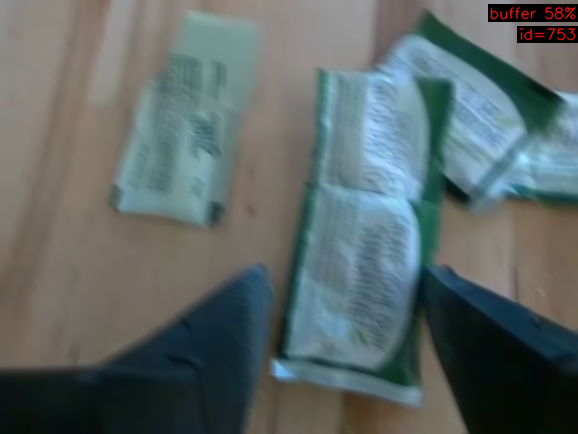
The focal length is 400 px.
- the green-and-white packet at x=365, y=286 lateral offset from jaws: 0.4 cm right
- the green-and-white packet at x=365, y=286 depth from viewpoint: 10.6 cm
